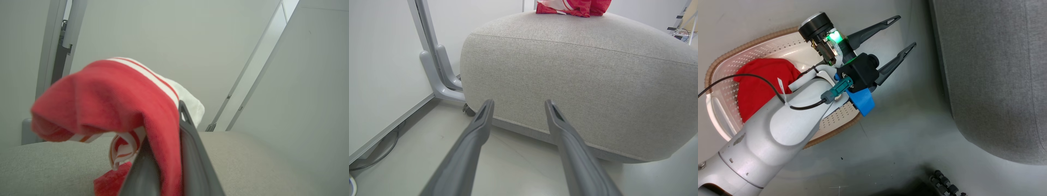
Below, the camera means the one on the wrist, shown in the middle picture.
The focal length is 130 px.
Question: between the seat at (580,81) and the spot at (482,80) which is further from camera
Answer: spot at (482,80)

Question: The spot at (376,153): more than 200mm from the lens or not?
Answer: yes

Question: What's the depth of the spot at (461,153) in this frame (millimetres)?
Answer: 65

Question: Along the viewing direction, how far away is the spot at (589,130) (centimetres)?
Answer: 29.0

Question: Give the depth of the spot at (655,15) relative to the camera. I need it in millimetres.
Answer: 1009

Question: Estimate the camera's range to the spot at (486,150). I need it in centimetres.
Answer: 42.8

